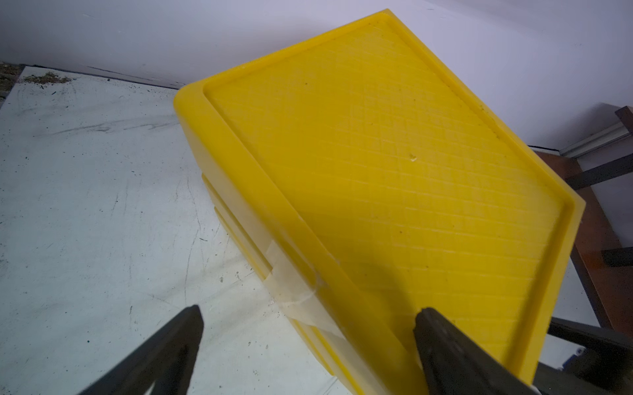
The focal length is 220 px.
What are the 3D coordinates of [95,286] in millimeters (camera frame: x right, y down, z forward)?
(-244, 97, 250)

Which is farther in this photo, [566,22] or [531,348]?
[566,22]

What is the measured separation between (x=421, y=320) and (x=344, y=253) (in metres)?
0.040

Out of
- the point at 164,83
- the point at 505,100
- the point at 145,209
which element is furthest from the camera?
the point at 505,100

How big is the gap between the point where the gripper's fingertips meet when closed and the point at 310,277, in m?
0.018

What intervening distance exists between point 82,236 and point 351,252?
33.4 centimetres

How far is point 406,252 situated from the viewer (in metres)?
0.110

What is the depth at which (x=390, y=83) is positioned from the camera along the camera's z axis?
0.154 m

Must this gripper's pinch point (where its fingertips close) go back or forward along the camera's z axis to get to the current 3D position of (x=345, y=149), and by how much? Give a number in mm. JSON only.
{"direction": "forward", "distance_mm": 29}

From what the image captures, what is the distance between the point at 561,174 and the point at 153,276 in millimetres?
826

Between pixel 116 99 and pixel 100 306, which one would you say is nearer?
pixel 100 306

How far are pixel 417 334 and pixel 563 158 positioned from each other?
2.436 feet

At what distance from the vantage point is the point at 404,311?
0.325ft

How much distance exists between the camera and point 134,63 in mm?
341

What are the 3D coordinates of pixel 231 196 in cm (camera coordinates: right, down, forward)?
(-4.0, 0.1, 11.1)

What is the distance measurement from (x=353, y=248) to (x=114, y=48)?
434 mm

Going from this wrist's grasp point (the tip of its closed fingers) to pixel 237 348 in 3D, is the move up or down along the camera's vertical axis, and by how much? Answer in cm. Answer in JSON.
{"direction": "down", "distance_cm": 12.0}

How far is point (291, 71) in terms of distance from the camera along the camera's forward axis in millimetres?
135

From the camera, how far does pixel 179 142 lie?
0.337m

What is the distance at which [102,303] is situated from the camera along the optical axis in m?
0.246

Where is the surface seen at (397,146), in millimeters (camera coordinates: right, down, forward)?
(52, -27, 135)

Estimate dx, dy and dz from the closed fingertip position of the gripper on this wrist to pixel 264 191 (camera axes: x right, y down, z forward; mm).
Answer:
(-21, -52, 4)

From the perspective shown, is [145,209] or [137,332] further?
[145,209]

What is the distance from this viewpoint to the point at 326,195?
11.0 cm

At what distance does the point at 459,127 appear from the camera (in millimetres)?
155

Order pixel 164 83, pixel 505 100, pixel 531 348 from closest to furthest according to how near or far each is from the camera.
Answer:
1. pixel 531 348
2. pixel 164 83
3. pixel 505 100

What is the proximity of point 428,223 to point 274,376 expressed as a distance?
0.255m
